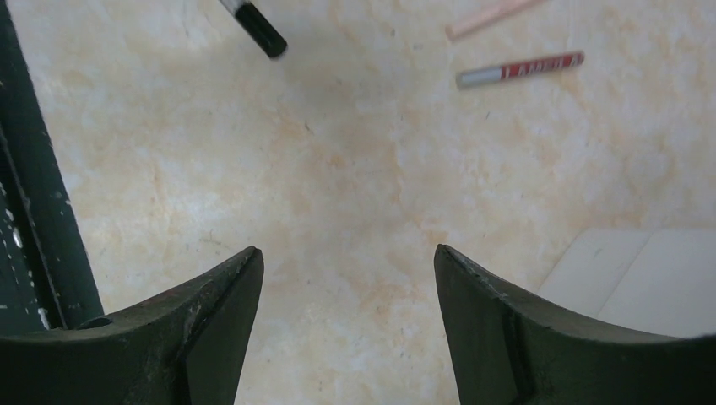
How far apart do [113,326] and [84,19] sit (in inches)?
12.53

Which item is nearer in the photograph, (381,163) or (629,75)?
(381,163)

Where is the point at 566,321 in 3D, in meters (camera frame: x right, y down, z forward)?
(0.044, 0.025, 0.076)

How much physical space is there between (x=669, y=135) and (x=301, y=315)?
0.418 metres

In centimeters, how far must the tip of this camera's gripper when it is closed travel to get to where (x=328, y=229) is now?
16.6

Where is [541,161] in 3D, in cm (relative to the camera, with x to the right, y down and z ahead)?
(17.8, -4.2, 35.2)

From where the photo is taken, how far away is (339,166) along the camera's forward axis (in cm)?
31.7

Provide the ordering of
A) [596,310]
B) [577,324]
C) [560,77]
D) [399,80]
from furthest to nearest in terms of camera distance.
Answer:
[560,77] → [399,80] → [596,310] → [577,324]

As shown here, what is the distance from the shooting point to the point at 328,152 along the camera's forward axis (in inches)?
12.42

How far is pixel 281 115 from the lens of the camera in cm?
30.9

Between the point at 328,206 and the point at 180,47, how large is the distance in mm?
178

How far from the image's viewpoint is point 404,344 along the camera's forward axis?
322 millimetres

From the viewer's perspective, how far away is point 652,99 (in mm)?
378

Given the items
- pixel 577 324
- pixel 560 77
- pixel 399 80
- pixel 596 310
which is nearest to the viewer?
pixel 577 324

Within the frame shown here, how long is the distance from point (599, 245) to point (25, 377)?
38.1 cm

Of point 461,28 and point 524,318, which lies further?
point 461,28

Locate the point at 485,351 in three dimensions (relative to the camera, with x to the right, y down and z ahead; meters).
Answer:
(0.033, 0.038, 0.095)

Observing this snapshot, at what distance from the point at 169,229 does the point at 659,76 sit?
0.503 metres

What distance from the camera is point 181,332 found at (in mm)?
78

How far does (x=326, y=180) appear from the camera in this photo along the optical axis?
0.314 m

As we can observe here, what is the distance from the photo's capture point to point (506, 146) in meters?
0.346

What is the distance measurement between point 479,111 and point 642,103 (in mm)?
186

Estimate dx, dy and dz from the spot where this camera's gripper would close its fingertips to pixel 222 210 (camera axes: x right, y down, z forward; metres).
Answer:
(-0.107, -0.016, 0.149)

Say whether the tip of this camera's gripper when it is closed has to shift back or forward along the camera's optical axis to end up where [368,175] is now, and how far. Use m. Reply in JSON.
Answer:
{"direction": "forward", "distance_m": 0.172}

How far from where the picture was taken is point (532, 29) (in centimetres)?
35.5

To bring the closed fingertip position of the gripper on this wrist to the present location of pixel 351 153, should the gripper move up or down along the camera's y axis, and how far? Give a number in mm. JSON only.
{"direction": "up", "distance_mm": 66}

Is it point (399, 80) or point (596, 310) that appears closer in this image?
point (596, 310)
